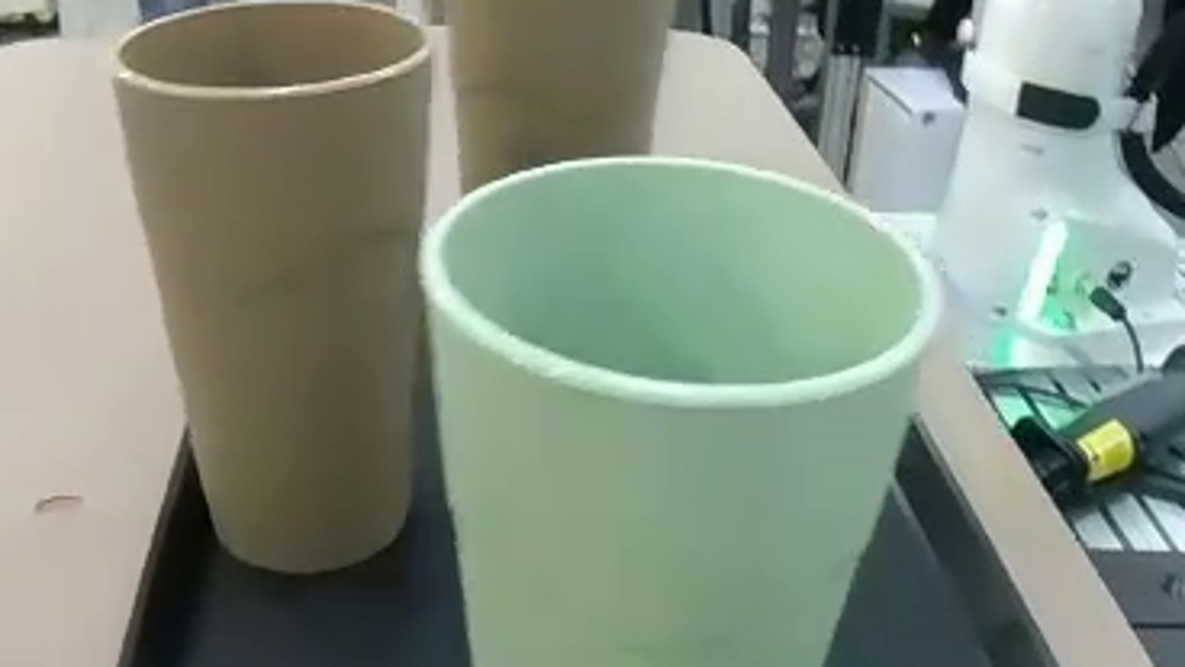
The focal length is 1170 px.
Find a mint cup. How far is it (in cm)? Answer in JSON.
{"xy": [677, 523], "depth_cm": 17.2}
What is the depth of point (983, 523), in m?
0.392
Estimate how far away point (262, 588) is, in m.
0.341
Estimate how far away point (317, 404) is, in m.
0.312
